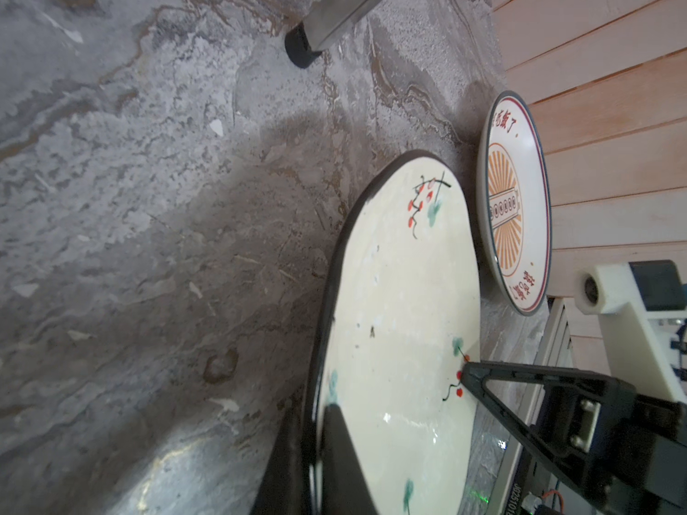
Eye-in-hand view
The cream floral plate @ (398, 326) lies to the gripper's right.
The cream floral plate @ (398, 326) lies at roughly 16 cm from the camera.
